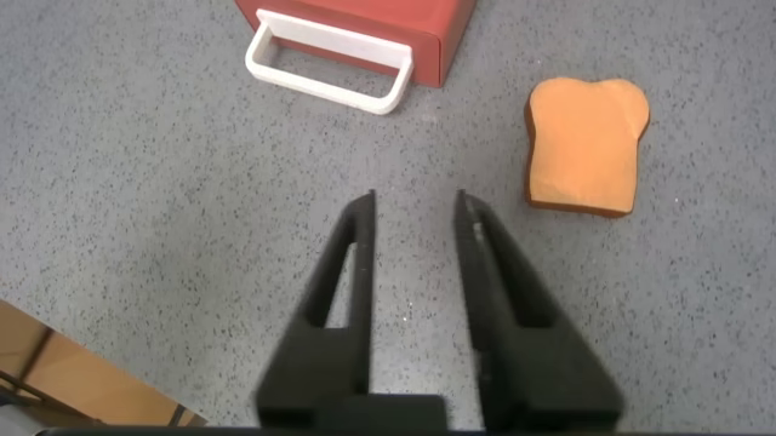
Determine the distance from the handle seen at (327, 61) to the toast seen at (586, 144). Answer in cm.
Approximately 25.4 cm.
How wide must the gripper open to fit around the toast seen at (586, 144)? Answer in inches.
About 3.3 in, judging by the image.
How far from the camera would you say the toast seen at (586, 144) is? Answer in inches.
The camera is 12.5 in from the toast seen at (586, 144).
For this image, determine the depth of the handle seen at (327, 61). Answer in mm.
Close to 394 mm.
